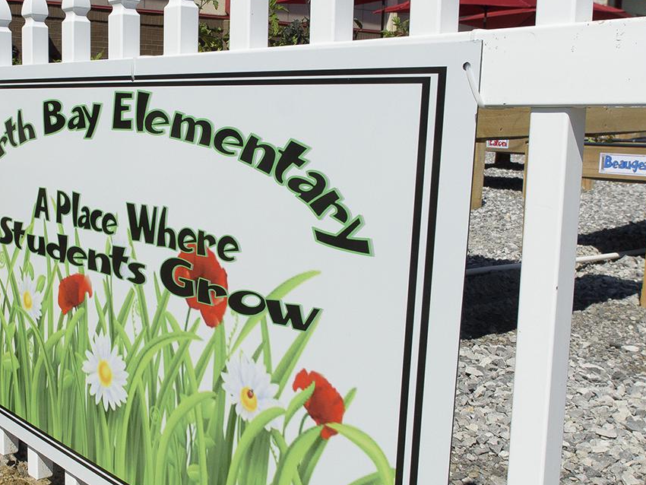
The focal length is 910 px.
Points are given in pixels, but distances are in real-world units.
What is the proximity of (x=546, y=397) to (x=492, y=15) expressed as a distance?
44.8 ft

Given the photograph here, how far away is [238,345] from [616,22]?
1.07 meters

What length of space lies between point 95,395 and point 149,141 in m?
0.79

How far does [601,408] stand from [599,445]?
413mm

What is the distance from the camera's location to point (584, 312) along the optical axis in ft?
19.0

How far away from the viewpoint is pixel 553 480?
1.66 metres

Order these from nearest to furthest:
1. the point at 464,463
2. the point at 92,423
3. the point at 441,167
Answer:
the point at 441,167, the point at 92,423, the point at 464,463

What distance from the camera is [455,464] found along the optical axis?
11.1 ft

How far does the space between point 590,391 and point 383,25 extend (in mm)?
7727

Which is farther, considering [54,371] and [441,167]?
[54,371]

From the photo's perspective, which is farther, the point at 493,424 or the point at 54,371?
the point at 493,424

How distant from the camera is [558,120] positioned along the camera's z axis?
1583mm

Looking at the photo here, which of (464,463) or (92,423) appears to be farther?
(464,463)

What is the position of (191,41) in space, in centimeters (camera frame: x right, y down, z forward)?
(-34, -52, 236)

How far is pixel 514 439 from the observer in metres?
1.67

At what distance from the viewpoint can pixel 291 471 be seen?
1994mm

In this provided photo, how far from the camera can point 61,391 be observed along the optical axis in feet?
9.12

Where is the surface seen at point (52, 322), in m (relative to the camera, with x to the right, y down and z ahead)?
(-0.86, 0.25, 2.81)

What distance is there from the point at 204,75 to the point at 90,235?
26.9 inches

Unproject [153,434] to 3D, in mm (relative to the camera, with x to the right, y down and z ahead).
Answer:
(-458, 519, 2405)

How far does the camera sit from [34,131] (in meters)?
2.85

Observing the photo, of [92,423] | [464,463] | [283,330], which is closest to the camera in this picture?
[283,330]

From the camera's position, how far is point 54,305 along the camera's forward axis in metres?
2.79
